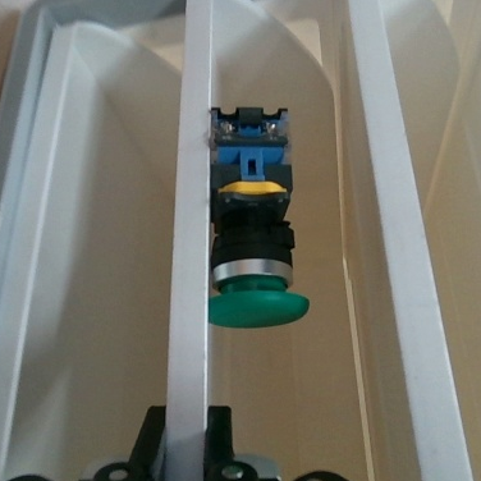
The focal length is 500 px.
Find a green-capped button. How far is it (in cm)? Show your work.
Location: (255, 301)
Edges: (209, 301), (308, 301)
Size in pixels = 308 - 209 = 99 px
Physical size ≈ 3.2 cm
Distance from the camera = focal length · physical size / size in pixels = 500 · 3.2 / 99 = 16.2 cm
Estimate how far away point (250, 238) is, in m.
0.167
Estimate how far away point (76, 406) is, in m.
0.200
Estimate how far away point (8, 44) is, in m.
0.219
